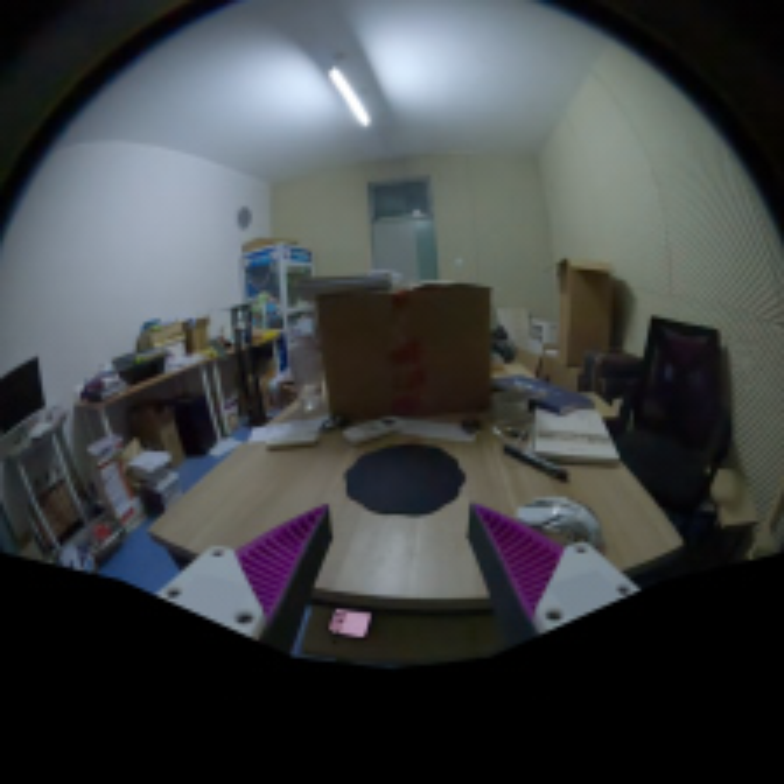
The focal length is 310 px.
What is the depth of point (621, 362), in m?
1.487
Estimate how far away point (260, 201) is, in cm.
355.2
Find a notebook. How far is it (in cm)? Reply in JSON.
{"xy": [579, 435], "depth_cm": 52.9}
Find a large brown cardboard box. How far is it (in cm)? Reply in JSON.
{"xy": [421, 348], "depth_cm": 71.6}
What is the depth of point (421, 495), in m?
0.444
